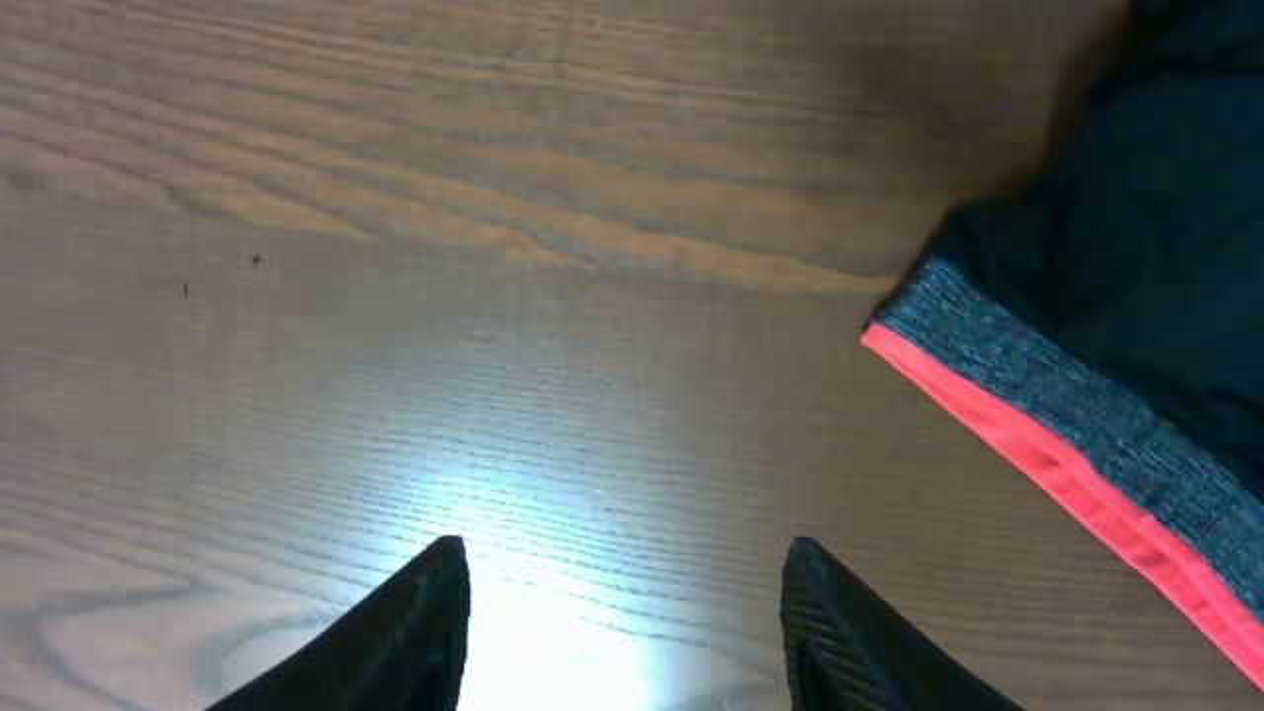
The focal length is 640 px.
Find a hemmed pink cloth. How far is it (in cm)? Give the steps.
Position in the image: (1020, 437)
Endpoints: (1065, 508), (1096, 472)
Span in the image = √((1096 − 1065)² + (508 − 472)²) = 48 px
True span ≈ 2.0 cm
Distance = focal length × true span ÷ span in the image = 640 × 2.0 ÷ 48 = 26.7 cm
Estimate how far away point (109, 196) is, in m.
0.305
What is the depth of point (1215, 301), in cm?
24.3
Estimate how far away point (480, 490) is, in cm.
30.2
